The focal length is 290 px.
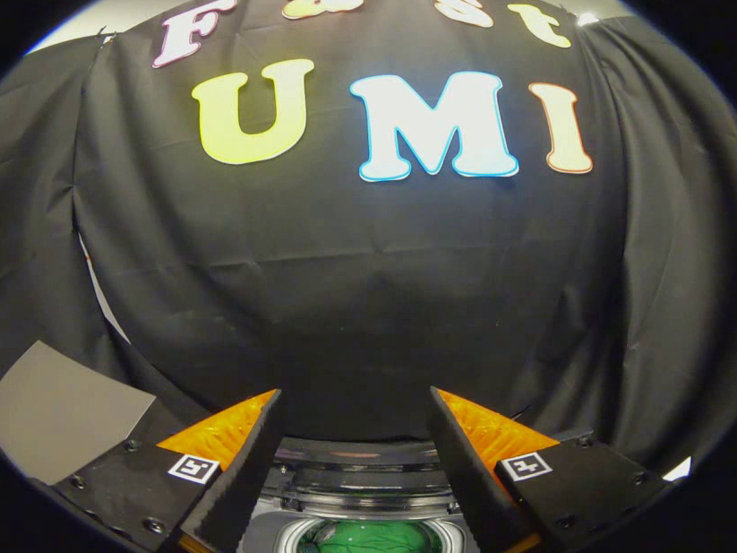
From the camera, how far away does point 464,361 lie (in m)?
0.797

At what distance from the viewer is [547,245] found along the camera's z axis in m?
0.668

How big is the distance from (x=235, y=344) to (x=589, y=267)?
3.626 feet

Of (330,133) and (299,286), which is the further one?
(299,286)

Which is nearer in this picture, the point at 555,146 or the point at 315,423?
the point at 555,146

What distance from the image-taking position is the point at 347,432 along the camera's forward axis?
899mm

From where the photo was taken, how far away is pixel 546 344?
0.837 metres

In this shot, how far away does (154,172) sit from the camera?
1.934 ft

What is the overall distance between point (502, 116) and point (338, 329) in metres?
0.743

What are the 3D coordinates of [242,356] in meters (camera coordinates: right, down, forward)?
(-0.390, 0.282, 0.818)

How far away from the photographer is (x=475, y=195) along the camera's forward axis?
616 mm

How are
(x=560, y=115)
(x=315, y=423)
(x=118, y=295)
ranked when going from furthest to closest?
(x=315, y=423), (x=118, y=295), (x=560, y=115)

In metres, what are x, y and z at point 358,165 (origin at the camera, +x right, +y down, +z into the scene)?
(-0.021, -0.286, 0.617)

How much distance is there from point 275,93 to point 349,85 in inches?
7.25

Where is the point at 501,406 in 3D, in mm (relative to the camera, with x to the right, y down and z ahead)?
(503, 557, 922)

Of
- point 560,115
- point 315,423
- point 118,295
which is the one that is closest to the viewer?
point 560,115

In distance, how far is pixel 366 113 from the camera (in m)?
0.568

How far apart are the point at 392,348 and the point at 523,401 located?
659 mm

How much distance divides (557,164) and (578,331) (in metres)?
0.617

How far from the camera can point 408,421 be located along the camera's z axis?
87.2cm

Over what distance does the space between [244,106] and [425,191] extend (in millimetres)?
514

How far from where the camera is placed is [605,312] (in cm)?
66.5

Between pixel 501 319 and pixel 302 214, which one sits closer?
pixel 302 214
